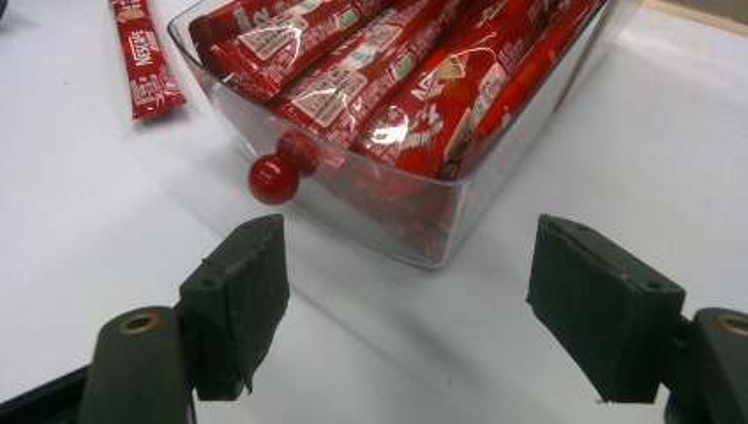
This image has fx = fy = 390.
what is distance of the red ball knob at column 274, row 177 to the camera
[centimeters] Tell me briefly. Around 12.8 cm.
check: width of the red ball knob at column 274, row 177 < 3 cm? yes
